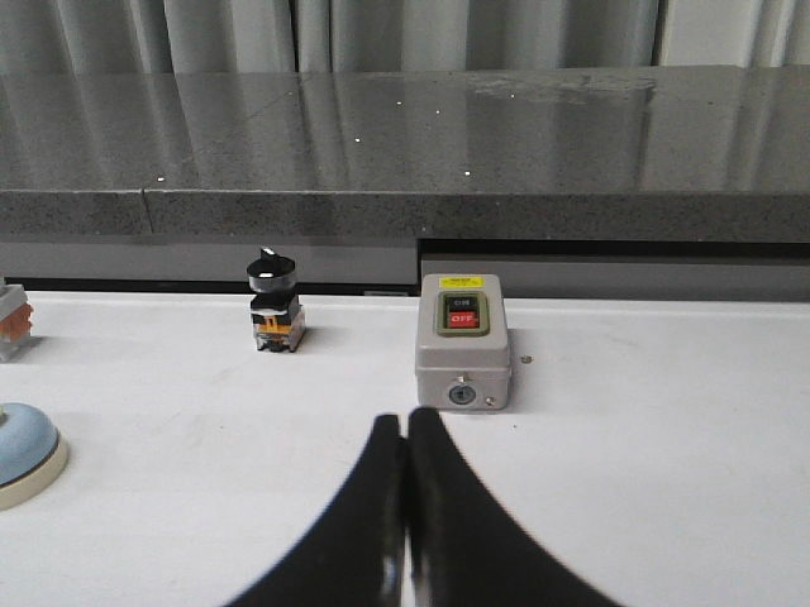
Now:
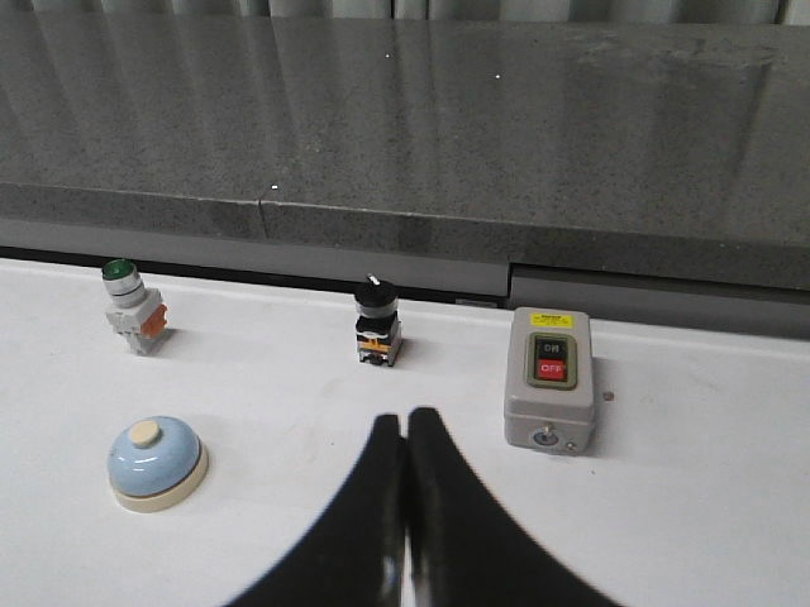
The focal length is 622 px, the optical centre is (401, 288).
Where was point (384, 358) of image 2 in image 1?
[284, 343]
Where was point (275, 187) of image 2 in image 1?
[161, 179]
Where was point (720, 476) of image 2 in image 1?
[649, 418]
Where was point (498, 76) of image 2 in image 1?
[399, 103]
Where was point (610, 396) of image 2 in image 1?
[528, 359]
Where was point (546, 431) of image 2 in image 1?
[461, 383]
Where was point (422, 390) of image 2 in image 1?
[327, 370]
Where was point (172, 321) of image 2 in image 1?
[39, 327]
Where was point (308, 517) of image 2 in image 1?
[187, 501]
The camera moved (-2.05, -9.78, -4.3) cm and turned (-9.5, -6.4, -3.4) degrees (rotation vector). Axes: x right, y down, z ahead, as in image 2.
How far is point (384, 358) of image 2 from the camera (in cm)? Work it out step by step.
Same point in image 1: (284, 343)
Lens distortion: small
With the camera's turn undone = (284, 343) rotated by (9.5, 6.4, 3.4) degrees = (355, 235)
Parallax in y = 235 - 358 = -123 px
Pixels from centre = 235 - 288 = -53 px
Depth = (focal length × move down - pixels from centre × move ahead) / parallax = (622 × (-9.78) - (-53) × (-4.3)) / (-123) = (-6083.16 - 227.9) / (-123) = -6311.06 / (-123) = 51.3 cm
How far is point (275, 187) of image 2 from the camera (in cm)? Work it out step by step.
Same point in image 1: (161, 179)
Lens distortion: small
With the camera's turn undone = (161, 179) rotated by (9.5, 6.4, 3.4) degrees = (239, 62)
Parallax in y = 62 - 187 = -125 px
Pixels from centre = 62 - 288 = -226 px
Depth = (focal length × move down - pixels from centre × move ahead) / parallax = (622 × (-9.78) - (-226) × (-4.3)) / (-125) = (-6083.16 - 971.8) / (-125) = -7054.96 / (-125) = 56.4 cm
